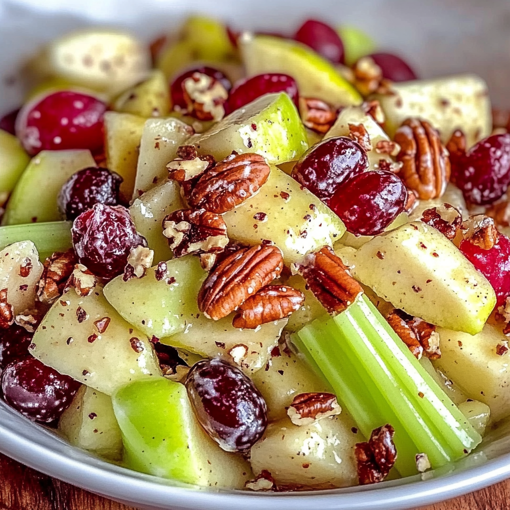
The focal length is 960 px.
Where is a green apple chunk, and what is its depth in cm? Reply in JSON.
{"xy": [426, 277], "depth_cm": 23.8}
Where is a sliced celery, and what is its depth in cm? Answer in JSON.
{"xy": [386, 385], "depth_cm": 23.2}
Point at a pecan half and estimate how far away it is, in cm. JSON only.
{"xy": [239, 279], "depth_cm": 23.5}
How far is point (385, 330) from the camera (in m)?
0.235
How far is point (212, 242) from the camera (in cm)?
23.9
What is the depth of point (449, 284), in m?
0.237
